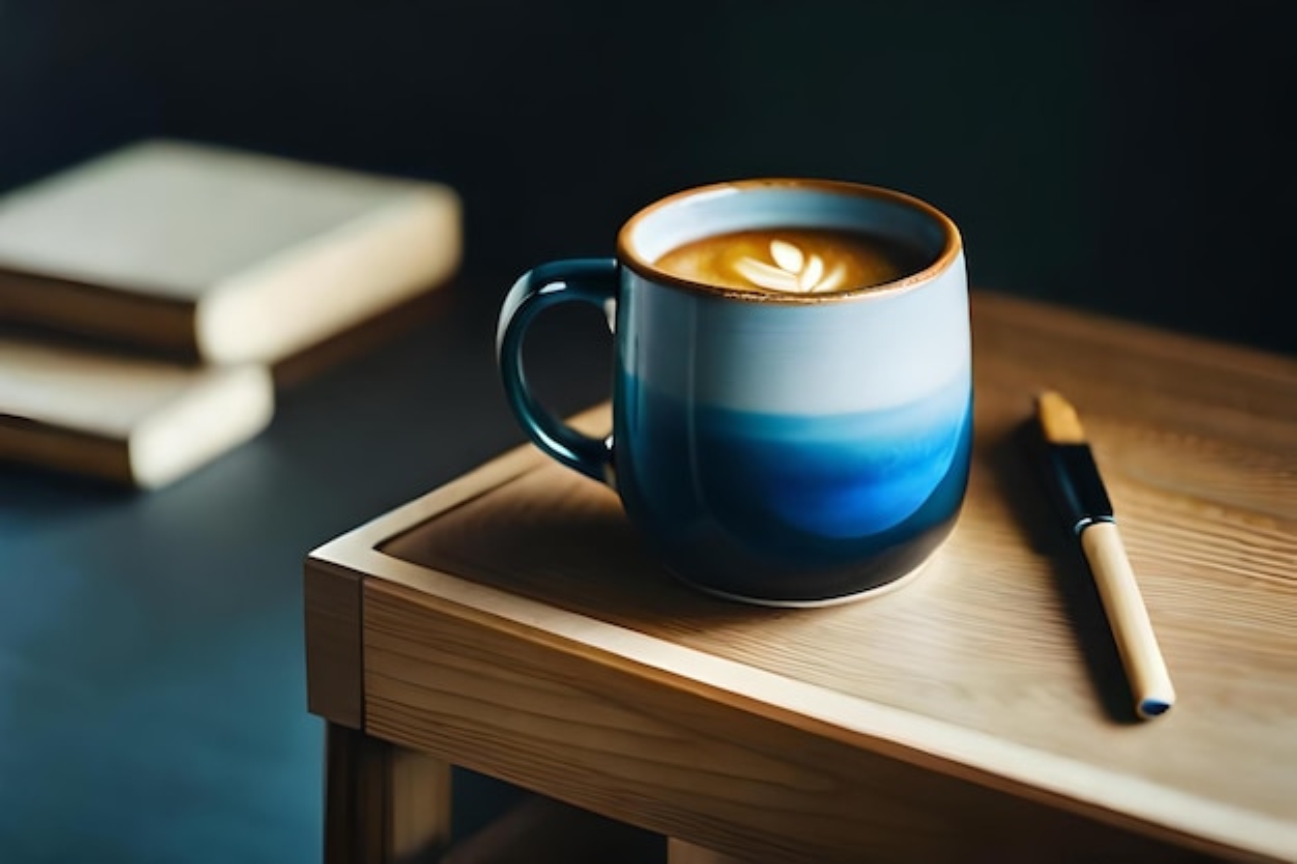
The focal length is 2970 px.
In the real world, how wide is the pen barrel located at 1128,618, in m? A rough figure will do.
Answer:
To fit around the pen barrel located at 1128,618, the fingers should spread 0.01 meters.
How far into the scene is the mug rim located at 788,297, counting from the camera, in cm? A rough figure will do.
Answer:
The mug rim located at 788,297 lies at roughly 71 centimeters from the camera.
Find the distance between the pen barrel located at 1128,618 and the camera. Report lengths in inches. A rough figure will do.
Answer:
From the viewpoint of this photo, the pen barrel located at 1128,618 is 29 inches away.
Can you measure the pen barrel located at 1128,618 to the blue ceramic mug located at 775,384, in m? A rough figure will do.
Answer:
The distance of the pen barrel located at 1128,618 from the blue ceramic mug located at 775,384 is about 0.11 meters.
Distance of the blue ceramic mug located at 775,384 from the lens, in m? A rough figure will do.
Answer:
In this image, the depth of the blue ceramic mug located at 775,384 is roughly 0.71 meters.
